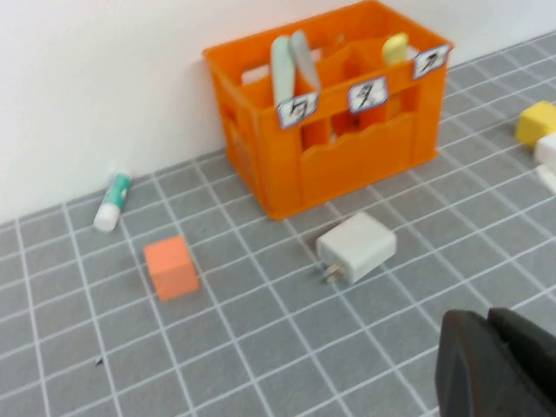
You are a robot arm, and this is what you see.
(1) How much greater is the camera distance to the spot at column 496, row 162 than to the spot at column 30, row 363? Roughly is fine. Answer in a sentence.
Solution: The spot at column 496, row 162 sits 13 cm further back.
(2) Tell me the depth offset from the spot at column 400, row 400 to the spot at column 201, row 257. Roughly is fine. Answer in a sentence.
Solution: I'd say 13 cm.
(3) distance camera the spot at column 142, row 64
Roughly is fine. Tell me briefly.
Solution: About 52 cm from the camera.
